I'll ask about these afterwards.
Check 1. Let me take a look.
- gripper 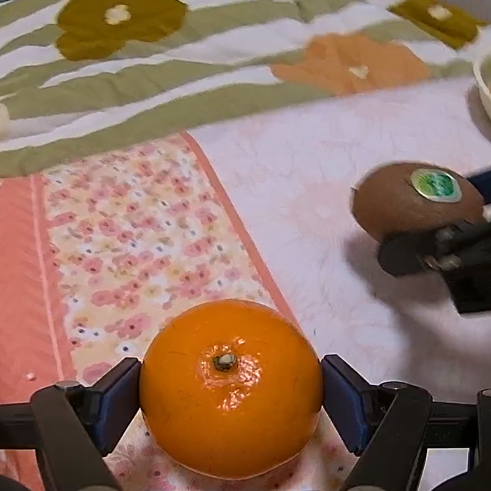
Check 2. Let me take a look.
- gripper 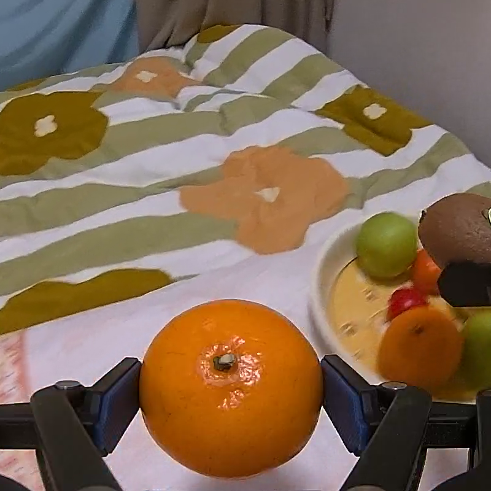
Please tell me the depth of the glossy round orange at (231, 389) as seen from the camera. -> About 124 mm
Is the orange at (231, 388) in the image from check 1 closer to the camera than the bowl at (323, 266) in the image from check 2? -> Yes
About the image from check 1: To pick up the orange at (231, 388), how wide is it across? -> About 55 mm
